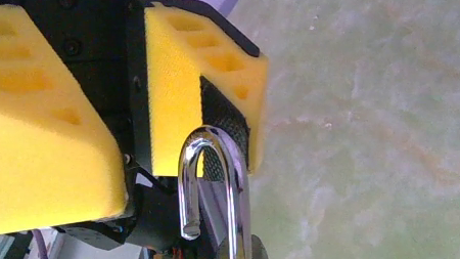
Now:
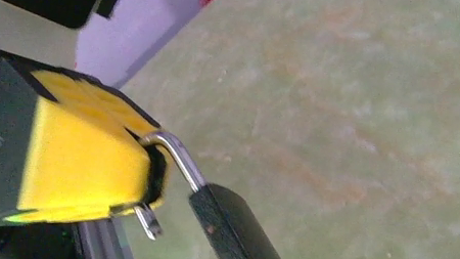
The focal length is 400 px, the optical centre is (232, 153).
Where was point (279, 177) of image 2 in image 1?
[385, 150]
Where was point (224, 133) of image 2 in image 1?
[322, 94]
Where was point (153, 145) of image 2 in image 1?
moved
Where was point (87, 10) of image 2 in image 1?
moved
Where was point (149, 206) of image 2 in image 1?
moved
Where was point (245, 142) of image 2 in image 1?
[346, 106]
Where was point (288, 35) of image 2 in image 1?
out of view
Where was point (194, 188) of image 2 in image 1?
moved
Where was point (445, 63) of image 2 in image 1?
out of view
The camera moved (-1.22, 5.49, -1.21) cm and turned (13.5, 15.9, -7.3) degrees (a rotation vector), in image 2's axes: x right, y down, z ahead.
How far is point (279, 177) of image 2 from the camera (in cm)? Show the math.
Match in image 1: (385, 150)
Lens distortion: small
Without the rotation = (385, 150) rotated by (-13.5, -15.9, 7.3) degrees = (263, 255)
Parallax in y = 255 − 177 = 78 px
Pixels from centre = 255 − 153 = 102 px
Depth = (focal length × move down − pixels from centre × move ahead) ÷ parallax = (400 × 5.49 − 102 × (-1.21)) ÷ 78 = (2196 − (-123.42)) ÷ 78 = 2319.42 ÷ 78 = 29.7 cm
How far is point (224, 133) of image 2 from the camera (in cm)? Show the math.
Match in image 1: (322, 94)
Lens distortion: small
Without the rotation = (322, 94) rotated by (-13.5, -15.9, 7.3) degrees = (210, 194)
Parallax in y = 194 − 133 = 61 px
Pixels from centre = 194 − 153 = 41 px
Depth = (focal length × move down − pixels from centre × move ahead) ÷ parallax = (400 × 5.49 − 41 × (-1.21)) ÷ 61 = (2196 − (-49.61)) ÷ 61 = 2245.61 ÷ 61 = 36.8 cm
